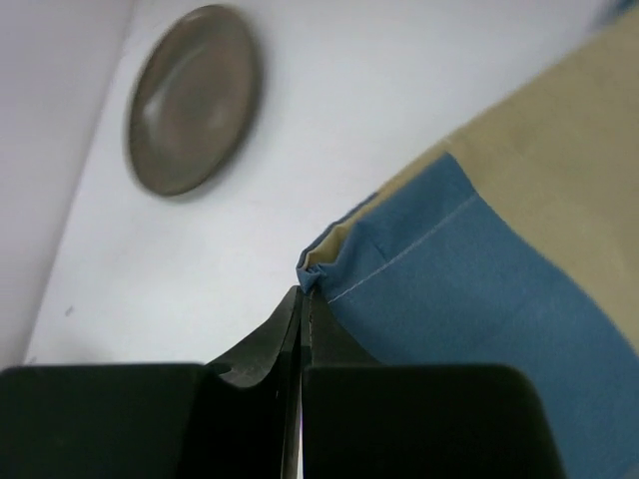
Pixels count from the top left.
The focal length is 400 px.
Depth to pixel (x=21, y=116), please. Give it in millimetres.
573
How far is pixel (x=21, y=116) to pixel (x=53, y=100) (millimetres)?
50
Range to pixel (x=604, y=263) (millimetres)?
224
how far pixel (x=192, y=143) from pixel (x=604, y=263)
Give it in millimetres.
438
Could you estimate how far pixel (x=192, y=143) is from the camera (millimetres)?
488
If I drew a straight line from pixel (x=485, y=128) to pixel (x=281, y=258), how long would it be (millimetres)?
213
